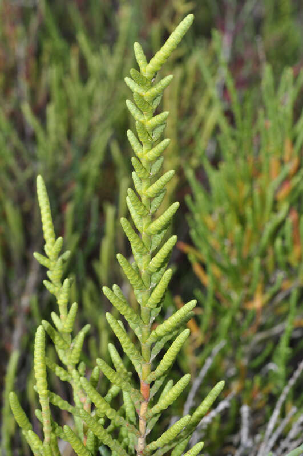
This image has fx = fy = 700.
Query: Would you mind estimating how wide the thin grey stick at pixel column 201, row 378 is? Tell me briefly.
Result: 3 millimeters wide.
